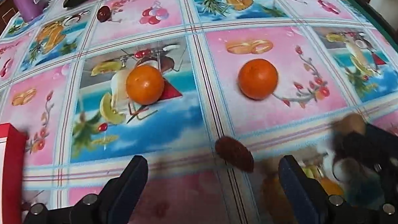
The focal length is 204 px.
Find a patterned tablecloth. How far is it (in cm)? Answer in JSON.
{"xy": [281, 19], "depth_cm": 24.4}
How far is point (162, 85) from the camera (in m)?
0.17
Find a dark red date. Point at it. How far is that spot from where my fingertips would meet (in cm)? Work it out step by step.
Where the fingertips would meet: at (211, 158), depth: about 13.1 cm
Dark red date: at (235, 153), depth: about 13.8 cm
Forward = object depth - fingertip depth = 13.8 - 13.1 = 0.7 cm
Right of the fingertips: about 1.6 cm
Down from the fingertips: about -0.2 cm
Total distance = sqrt(forward^2 + right^2 + down^2) = sqrt(0.7^2 + 1.6^2 + (-0.2)^2) = 1.8 cm
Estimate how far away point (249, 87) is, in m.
0.16
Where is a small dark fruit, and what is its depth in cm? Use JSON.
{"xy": [103, 14], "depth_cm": 23.9}
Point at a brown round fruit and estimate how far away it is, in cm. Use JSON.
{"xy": [352, 123], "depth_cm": 13.1}
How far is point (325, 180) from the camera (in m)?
0.14
